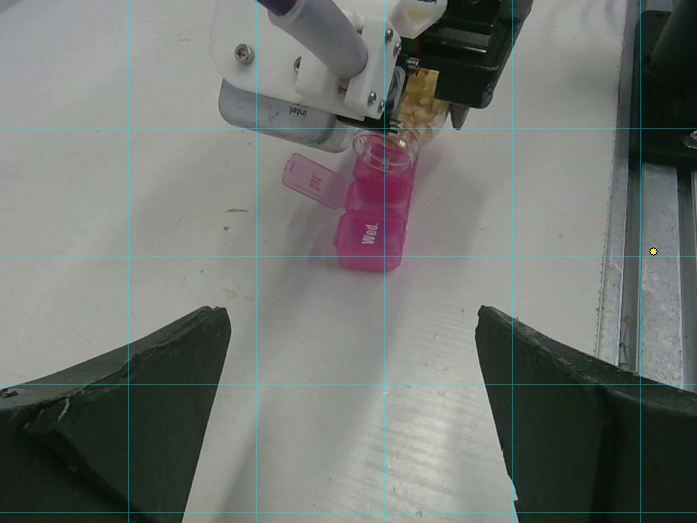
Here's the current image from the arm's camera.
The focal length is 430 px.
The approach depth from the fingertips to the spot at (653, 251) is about 8.8 cm.
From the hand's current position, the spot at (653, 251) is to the right.
